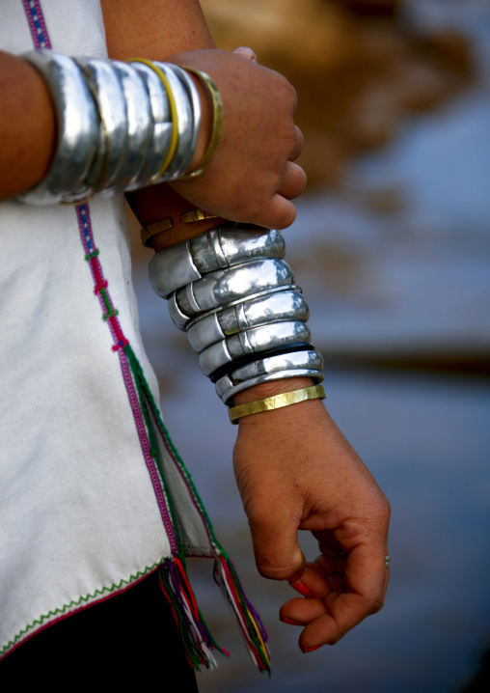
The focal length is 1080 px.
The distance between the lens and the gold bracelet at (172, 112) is 59.9 centimeters.
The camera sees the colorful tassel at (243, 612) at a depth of 70.1 centimeters.
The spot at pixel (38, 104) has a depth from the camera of 55.4 centimeters.
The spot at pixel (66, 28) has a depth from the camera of 63.0 centimeters.
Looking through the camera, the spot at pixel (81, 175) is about 57.6 centimeters away.
